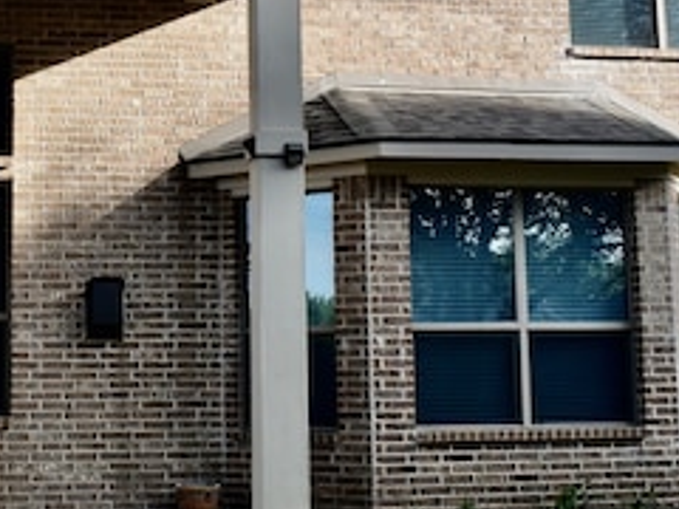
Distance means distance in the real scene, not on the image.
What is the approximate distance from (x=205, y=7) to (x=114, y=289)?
7.34 feet

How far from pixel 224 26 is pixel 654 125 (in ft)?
10.4

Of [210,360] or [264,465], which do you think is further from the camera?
[210,360]

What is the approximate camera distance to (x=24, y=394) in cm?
910

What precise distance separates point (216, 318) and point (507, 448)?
2.17 meters

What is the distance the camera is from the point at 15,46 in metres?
9.30

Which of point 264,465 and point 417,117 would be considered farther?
point 417,117

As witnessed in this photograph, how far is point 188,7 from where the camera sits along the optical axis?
965cm

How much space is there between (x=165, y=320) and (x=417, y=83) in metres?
2.62

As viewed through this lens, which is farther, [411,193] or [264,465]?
[411,193]

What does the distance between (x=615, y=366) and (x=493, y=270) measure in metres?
1.10

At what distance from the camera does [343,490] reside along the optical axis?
29.3ft

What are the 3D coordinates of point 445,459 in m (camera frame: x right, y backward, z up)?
(0.68, -9.05, -1.35)

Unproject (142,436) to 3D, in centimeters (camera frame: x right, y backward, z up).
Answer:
(-139, -931, -129)

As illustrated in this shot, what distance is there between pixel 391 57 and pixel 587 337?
2.47 meters

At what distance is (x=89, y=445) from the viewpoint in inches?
363

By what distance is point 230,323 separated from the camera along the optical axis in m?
9.49

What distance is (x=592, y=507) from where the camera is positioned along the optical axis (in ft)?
30.8

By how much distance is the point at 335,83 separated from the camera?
9.82 metres

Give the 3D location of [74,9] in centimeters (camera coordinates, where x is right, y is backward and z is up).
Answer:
(-194, -942, 180)

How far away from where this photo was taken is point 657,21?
35.6 feet
